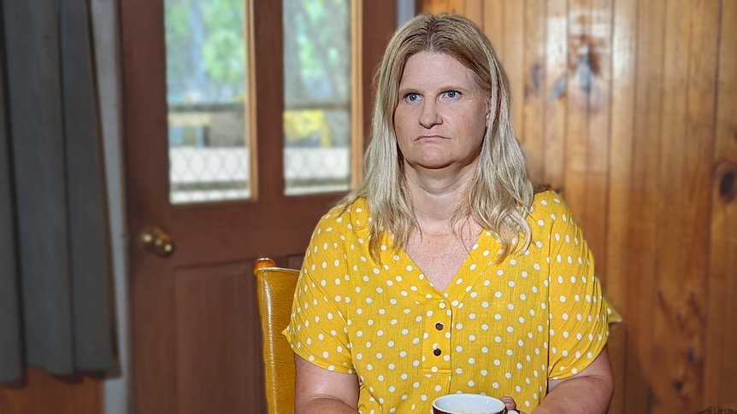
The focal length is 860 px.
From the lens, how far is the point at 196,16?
2.84 m

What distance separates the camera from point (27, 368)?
222 cm

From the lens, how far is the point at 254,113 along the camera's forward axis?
243 cm

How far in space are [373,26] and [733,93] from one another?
44.5 inches

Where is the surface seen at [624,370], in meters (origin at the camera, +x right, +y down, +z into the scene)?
(0.58, 0.37, 1.96)

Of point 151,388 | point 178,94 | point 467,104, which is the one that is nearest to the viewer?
point 467,104

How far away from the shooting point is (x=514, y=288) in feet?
4.47

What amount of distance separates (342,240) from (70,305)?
1037mm

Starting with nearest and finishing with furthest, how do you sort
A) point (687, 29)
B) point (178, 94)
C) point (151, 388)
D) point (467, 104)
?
point (467, 104) → point (687, 29) → point (151, 388) → point (178, 94)

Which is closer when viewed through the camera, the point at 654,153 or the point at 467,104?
the point at 467,104

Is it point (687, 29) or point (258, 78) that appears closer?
point (687, 29)

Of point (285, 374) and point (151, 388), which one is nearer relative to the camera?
point (285, 374)

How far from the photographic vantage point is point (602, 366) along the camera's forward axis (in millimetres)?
1356

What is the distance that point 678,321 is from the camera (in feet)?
6.80

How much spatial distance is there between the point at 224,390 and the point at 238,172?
63cm

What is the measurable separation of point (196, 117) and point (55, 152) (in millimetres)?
673

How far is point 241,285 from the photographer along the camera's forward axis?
2.47 metres

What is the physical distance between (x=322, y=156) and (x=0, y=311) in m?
1.09

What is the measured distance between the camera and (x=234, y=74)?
8.44 ft

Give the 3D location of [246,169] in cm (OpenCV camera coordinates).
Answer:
(-35, -11, 249)

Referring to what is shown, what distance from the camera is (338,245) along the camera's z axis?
56.3 inches

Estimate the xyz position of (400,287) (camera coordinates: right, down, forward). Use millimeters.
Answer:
(51, 128, 1376)

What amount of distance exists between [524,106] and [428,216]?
112 cm
